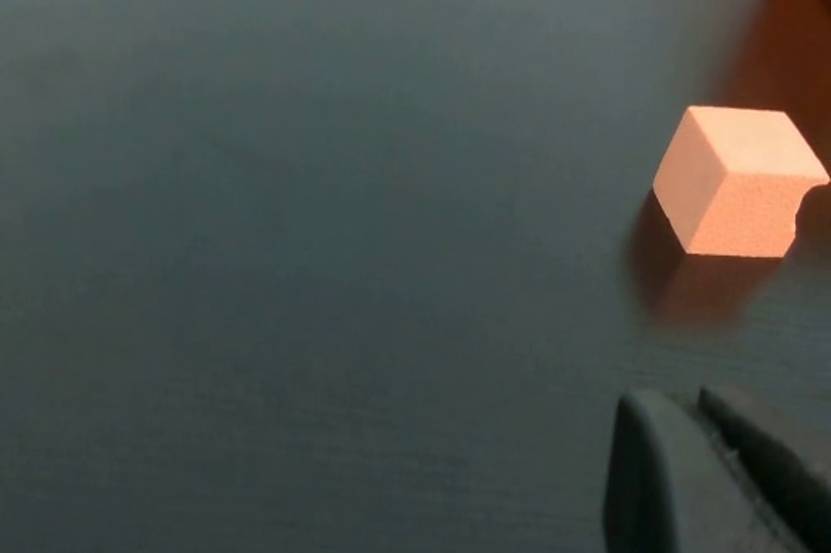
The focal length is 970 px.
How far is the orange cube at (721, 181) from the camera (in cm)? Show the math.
True size: about 5.2 cm
Opposite edges: (656, 177), (812, 188)
Size in pixels = sqrt((812 - 656)^2 + (188 - 177)^2) = 156 px
Depth = focal length * true size / size in pixels = 970 * 5.2 / 156 = 32.3 cm
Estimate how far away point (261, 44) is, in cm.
40.2
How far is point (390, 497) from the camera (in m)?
0.25
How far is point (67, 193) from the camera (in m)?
0.32
